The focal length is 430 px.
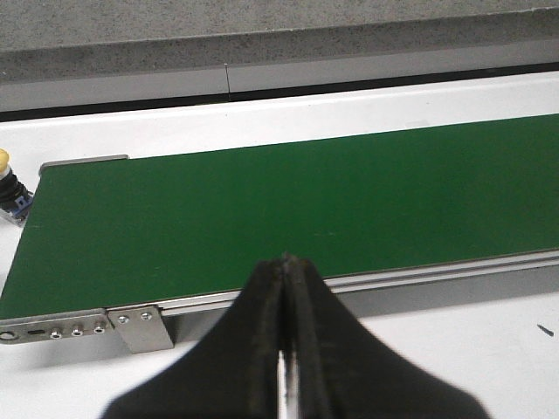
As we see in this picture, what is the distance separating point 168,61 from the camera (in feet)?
1.660

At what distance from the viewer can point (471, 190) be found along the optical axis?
357mm

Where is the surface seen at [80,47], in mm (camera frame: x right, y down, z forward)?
(-220, -157, 477)

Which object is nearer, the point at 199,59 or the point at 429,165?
the point at 429,165

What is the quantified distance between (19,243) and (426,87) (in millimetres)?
494

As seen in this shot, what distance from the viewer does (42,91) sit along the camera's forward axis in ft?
1.695

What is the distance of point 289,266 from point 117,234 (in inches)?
10.35

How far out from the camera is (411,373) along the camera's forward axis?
66mm

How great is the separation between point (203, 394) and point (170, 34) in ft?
1.595

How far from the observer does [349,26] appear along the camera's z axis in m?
0.500

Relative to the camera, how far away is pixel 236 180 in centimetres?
37.3

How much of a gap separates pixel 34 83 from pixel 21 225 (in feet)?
0.597

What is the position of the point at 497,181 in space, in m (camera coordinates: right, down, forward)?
(0.183, -0.008, 0.364)

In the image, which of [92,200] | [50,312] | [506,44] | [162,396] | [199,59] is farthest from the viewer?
[506,44]

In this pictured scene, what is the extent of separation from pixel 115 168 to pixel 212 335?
1.115 ft

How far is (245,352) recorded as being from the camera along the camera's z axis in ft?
0.236

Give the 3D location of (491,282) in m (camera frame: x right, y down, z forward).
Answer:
(0.183, 0.080, 0.375)

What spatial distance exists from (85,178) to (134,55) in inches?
7.29

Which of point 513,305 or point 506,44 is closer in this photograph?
point 513,305

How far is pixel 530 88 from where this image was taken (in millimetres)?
566

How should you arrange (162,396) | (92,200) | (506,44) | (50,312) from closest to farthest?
(162,396), (50,312), (92,200), (506,44)

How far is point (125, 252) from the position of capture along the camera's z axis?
325 mm

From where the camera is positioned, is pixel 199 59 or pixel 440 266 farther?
pixel 199 59
